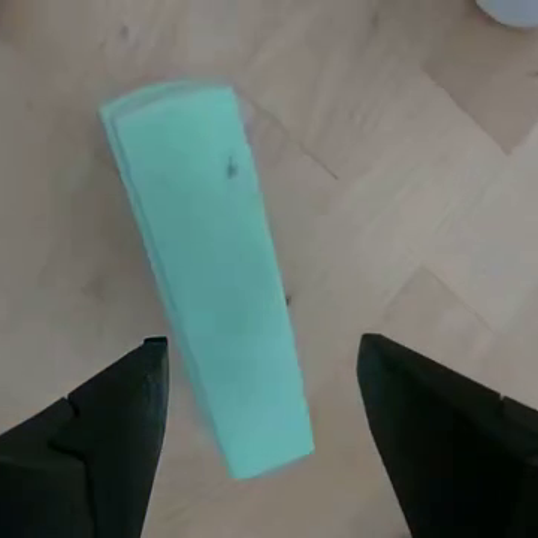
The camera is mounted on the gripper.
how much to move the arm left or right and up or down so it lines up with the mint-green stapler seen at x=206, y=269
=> Left by 0.5in, up by 0.6in.
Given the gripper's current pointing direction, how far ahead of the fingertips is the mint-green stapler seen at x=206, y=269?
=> 0.6in.
